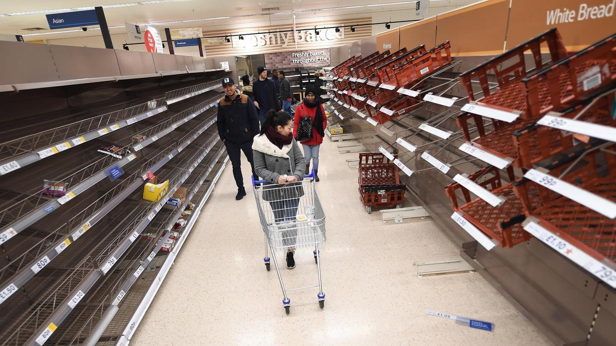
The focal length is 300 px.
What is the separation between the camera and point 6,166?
5.42 feet

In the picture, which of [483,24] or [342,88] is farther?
[342,88]

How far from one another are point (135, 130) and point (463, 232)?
424 cm

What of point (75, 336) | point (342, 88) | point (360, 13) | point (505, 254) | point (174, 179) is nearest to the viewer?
point (75, 336)

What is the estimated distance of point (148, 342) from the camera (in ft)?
8.13

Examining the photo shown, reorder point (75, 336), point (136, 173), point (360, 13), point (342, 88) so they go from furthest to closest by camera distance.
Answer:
point (360, 13)
point (342, 88)
point (136, 173)
point (75, 336)

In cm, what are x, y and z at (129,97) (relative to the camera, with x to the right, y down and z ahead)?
(-239, -101, 402)

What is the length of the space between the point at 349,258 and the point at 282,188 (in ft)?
3.66

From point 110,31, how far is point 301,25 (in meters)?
9.23

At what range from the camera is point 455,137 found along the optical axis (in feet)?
10.3

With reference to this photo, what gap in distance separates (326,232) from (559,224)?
260 cm

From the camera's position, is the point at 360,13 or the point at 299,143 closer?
the point at 299,143

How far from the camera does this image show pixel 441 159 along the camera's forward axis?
11.8 ft

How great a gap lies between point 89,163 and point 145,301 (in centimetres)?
139

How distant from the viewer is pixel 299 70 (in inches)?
449

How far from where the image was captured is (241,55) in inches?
571

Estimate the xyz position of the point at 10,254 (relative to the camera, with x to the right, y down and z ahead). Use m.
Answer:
(-2.05, 0.56, 2.07)

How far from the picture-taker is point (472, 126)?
2834mm

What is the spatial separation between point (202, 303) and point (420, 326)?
1.93m

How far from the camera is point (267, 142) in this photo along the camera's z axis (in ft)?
9.53

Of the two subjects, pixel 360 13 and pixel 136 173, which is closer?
pixel 136 173

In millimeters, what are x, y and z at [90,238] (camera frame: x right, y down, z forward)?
(-2083, 629, 2885)

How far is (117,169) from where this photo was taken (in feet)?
8.80
